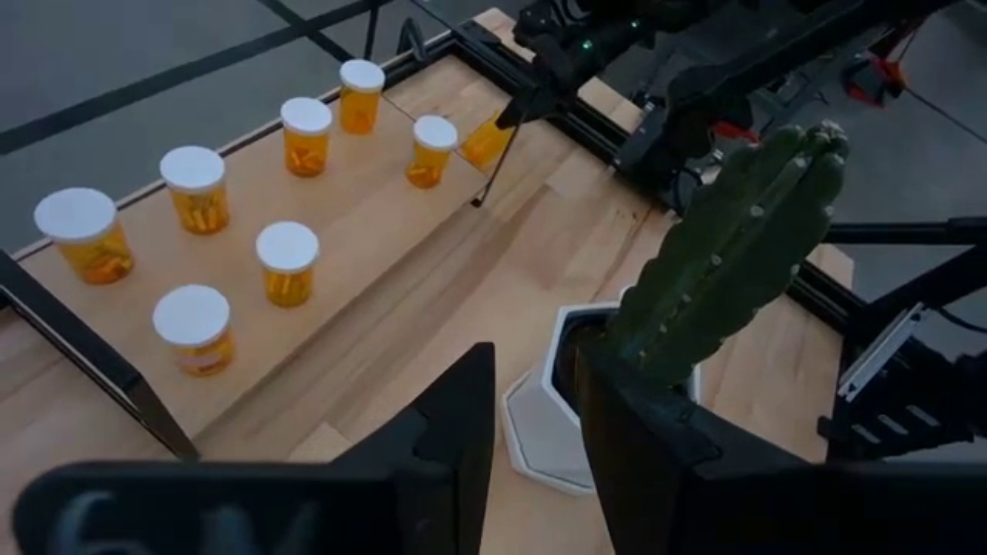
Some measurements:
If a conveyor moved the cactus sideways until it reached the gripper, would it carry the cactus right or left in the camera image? Left.
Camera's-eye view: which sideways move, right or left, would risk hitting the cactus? Right.
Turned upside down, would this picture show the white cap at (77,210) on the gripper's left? No.
